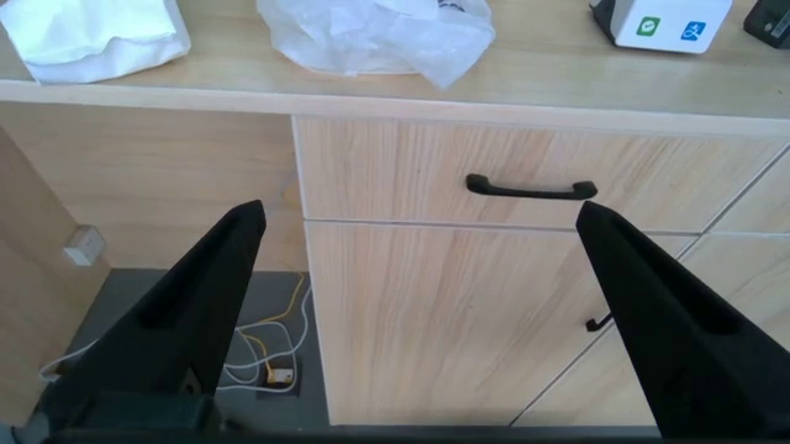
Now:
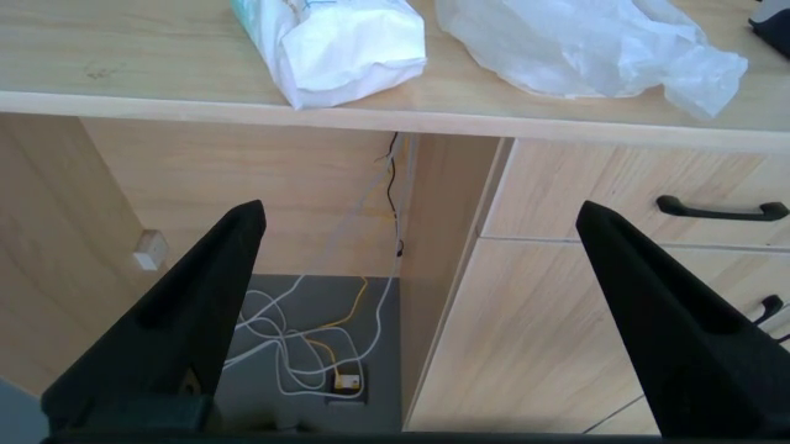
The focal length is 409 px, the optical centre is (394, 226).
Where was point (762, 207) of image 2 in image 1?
[574, 186]
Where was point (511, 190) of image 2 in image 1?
[310, 169]
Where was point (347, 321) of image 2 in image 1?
[285, 315]
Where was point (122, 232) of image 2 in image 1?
[47, 226]
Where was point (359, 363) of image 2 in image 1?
[294, 357]
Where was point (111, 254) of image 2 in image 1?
[33, 248]
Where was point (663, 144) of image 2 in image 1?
[436, 120]
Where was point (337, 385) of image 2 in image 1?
[270, 379]
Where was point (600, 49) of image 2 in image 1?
[323, 20]
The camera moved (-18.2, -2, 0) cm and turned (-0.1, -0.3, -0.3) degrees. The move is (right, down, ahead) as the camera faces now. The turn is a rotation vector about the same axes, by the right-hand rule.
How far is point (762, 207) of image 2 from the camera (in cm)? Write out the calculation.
In image 1: (574, 186)
Lens distortion: small
Without the rotation = (574, 186) rotated by (0.1, 0.3, 0.3) degrees = (577, 186)
Parallax in x = 577 - 762 = -185 px
Pixels from centre = 577 - 394 = 183 px
Depth = (focal length * move right - pixels from centre * move ahead) / parallax = (409 * (-18.2) - 183 * 0) / (-185) = (-7443.8 - 0) / (-185) = -7443.8 / (-185) = 40.2 cm
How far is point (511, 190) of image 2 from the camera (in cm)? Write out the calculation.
In image 1: (310, 169)
Lens distortion: small
Without the rotation = (310, 169) rotated by (0.1, 0.3, 0.3) degrees = (313, 168)
Parallax in x = 313 - 511 = -198 px
Pixels from centre = 313 - 394 = -81 px
Depth = (focal length * move right - pixels from centre * move ahead) / parallax = (409 * (-18.2) - (-81) * 0) / (-198) = (-7443.8 - 0) / (-198) = -7443.8 / (-198) = 37.6 cm
